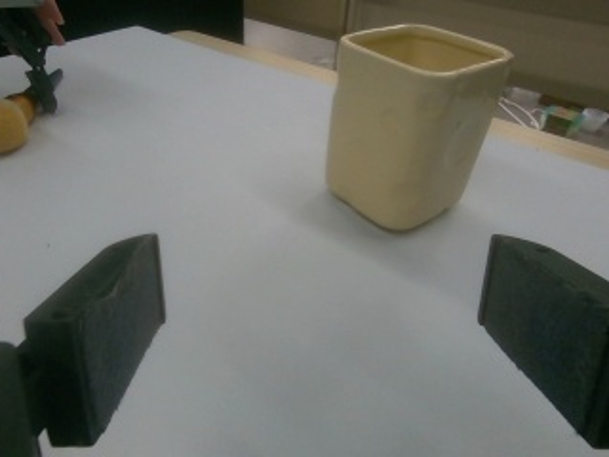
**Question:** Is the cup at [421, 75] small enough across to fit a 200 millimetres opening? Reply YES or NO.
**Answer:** YES

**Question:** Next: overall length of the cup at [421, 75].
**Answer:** 137 millimetres

